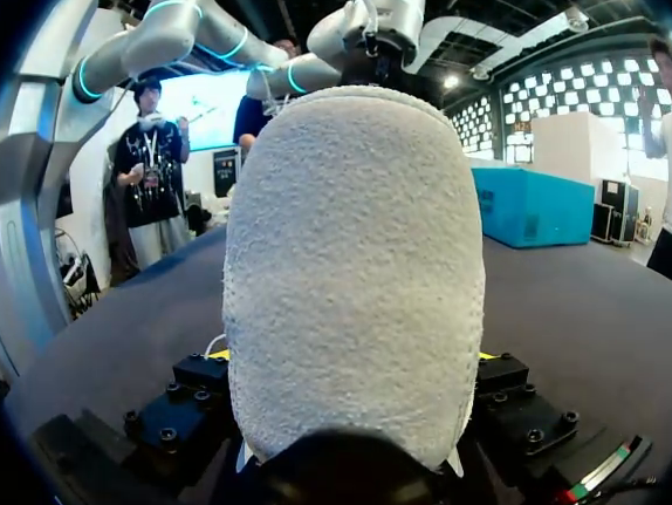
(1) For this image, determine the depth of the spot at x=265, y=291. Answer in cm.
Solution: 5.3 cm
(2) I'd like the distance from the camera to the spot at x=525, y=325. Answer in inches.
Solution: 6.2 in
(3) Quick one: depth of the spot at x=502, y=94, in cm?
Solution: 424.3 cm
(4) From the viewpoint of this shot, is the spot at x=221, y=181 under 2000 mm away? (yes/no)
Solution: No
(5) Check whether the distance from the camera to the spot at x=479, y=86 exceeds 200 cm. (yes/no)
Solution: Yes
